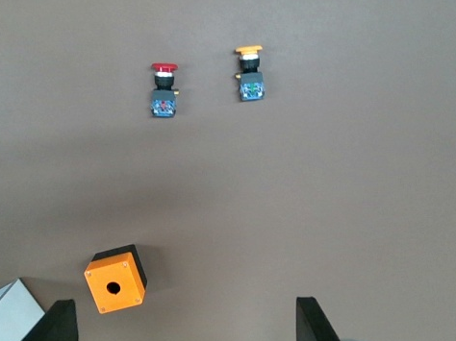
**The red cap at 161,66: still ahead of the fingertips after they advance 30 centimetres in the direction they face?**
Yes

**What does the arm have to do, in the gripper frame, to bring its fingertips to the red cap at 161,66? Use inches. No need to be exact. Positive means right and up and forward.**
-2, 6, 16

